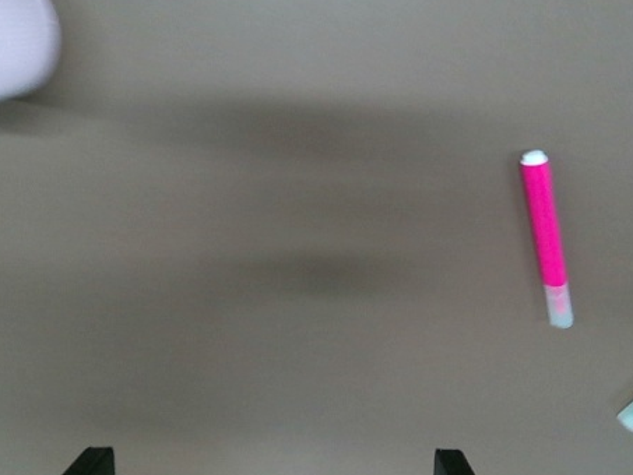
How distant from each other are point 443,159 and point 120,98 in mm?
205

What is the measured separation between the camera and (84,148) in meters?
0.343

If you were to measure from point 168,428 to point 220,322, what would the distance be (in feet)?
0.360

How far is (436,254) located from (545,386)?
148 millimetres

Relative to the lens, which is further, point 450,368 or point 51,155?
point 450,368

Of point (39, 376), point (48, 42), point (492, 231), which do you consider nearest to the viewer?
point (48, 42)

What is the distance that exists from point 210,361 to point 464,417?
0.206 m

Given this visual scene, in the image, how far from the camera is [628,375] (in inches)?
16.37

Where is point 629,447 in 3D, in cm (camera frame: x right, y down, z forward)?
(26.0, 17.5, 44.3)

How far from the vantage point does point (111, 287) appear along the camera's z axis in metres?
0.379

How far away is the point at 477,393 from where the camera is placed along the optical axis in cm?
42.0

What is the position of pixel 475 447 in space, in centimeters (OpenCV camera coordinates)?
(13.1, 17.3, 44.0)

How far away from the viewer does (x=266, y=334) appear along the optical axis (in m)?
0.396

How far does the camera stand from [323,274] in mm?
379

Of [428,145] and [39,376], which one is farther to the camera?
[39,376]

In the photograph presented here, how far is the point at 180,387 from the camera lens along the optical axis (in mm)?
412

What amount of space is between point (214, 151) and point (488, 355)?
0.819 ft

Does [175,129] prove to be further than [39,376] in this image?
No

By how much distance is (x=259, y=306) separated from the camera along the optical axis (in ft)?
1.272

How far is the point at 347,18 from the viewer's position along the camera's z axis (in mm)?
319

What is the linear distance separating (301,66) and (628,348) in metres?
0.318

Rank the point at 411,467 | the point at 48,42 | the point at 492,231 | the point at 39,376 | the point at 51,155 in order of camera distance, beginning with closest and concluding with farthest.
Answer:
the point at 48,42, the point at 51,155, the point at 492,231, the point at 39,376, the point at 411,467

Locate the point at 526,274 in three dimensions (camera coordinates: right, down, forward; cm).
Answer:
(14.8, 2.6, 38.3)
